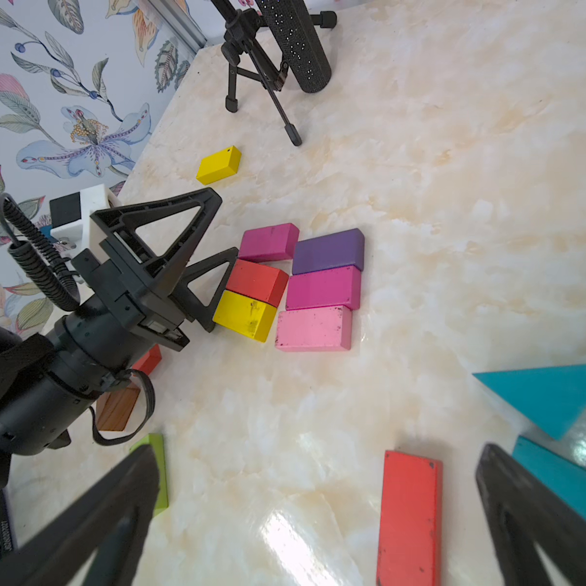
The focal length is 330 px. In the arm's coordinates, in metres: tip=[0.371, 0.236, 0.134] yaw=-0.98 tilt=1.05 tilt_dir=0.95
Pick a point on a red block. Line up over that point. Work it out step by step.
Red block: at (410, 517)
Going straight down, the gripper lands at: (421, 467)
Offset right in the image ≈ -0.009 m
Offset up in the image ≈ -0.022 m
Image right, in the arm's axes = (cos(yaw), sin(yaw)) = (cos(-0.98), sin(-0.98)) = (0.557, -0.830)
Image up, in the arm's axes = (-sin(yaw), cos(yaw)) = (0.830, 0.557)
Move = offset right × image right + offset up × image up = -0.009 × (0.557, -0.830) + (-0.022) × (0.830, 0.557) = (-0.023, -0.005) m
New position = tip + move = (0.371, 0.236) + (-0.023, -0.005) = (0.348, 0.231) m
Distance to move = √((-0.023)² + (-0.005)²) = 0.024 m
Lined up before moving (within 0.02 m)? 0.024 ≥ 0.02, so no
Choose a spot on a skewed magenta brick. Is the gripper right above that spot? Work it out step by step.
Skewed magenta brick: at (270, 242)
Going straight down, the gripper lands at: (421, 467)
Offset right in the image ≈ -0.115 m
Offset up in the image ≈ 0.171 m
Image right, in the arm's axes = (cos(yaw), sin(yaw)) = (cos(-0.98), sin(-0.98)) = (0.557, -0.830)
Image up, in the arm's axes = (-sin(yaw), cos(yaw)) = (0.830, 0.557)
Move = offset right × image right + offset up × image up = -0.115 × (0.557, -0.830) + 0.171 × (0.830, 0.557) = (0.078, 0.191) m
New position = tip + move = (0.371, 0.236) + (0.078, 0.191) = (0.449, 0.427) m
Distance to move = √(0.078² + 0.191²) = 0.206 m
Lined up (within 0.02 m)? 0.206 ≥ 0.02, so no
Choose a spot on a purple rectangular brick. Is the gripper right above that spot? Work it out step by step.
Purple rectangular brick: at (332, 251)
Going straight down, the gripper lands at: (421, 467)
Offset right in the image ≈ -0.051 m
Offset up in the image ≈ 0.144 m
Image right, in the arm's axes = (cos(yaw), sin(yaw)) = (cos(-0.98), sin(-0.98)) = (0.557, -0.830)
Image up, in the arm's axes = (-sin(yaw), cos(yaw)) = (0.830, 0.557)
Move = offset right × image right + offset up × image up = -0.051 × (0.557, -0.830) + 0.144 × (0.830, 0.557) = (0.091, 0.123) m
New position = tip + move = (0.371, 0.236) + (0.091, 0.123) = (0.462, 0.359) m
Distance to move = √(0.091² + 0.123²) = 0.153 m
Lined up (within 0.02 m)? 0.153 ≥ 0.02, so no
